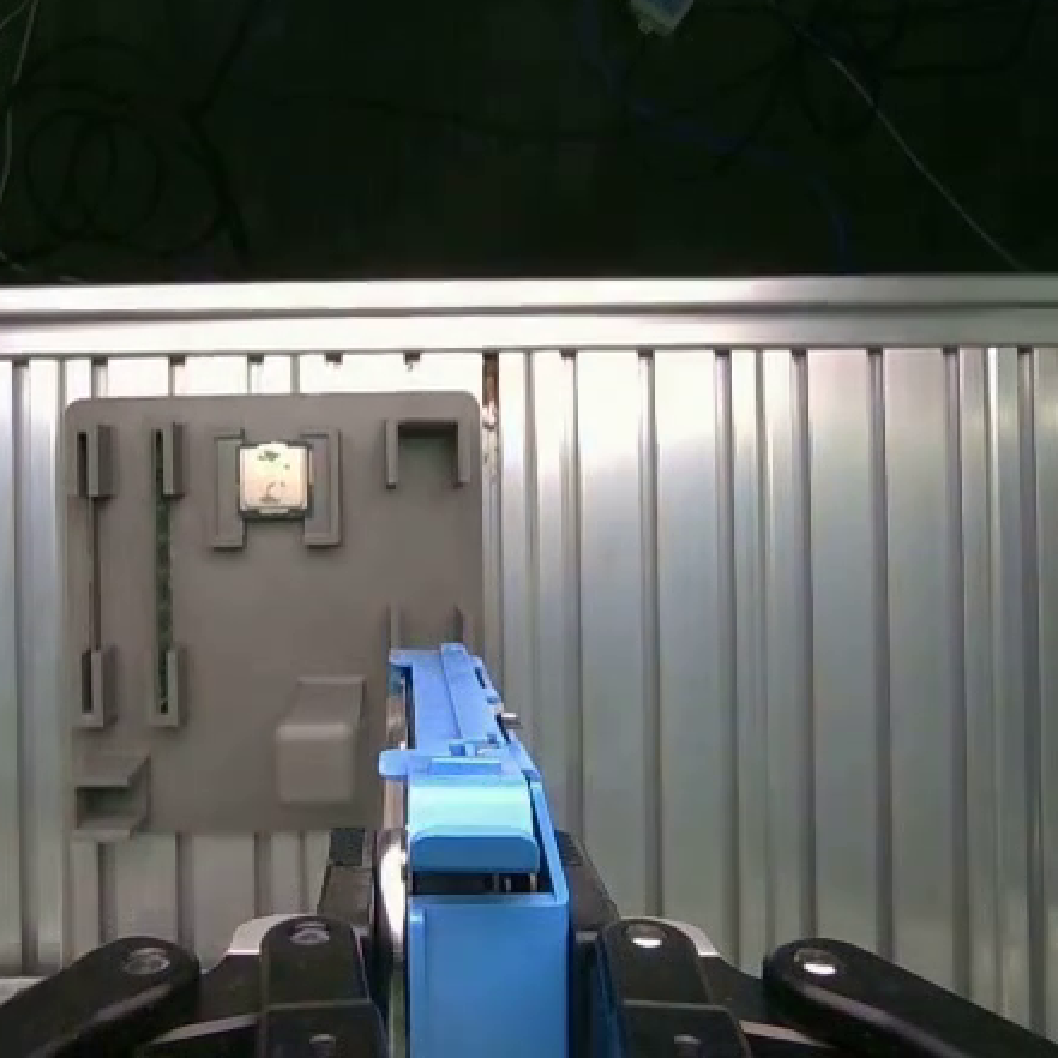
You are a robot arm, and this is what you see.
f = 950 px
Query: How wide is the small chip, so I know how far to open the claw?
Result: Roughly 32mm
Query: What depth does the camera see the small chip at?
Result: Roughly 458mm
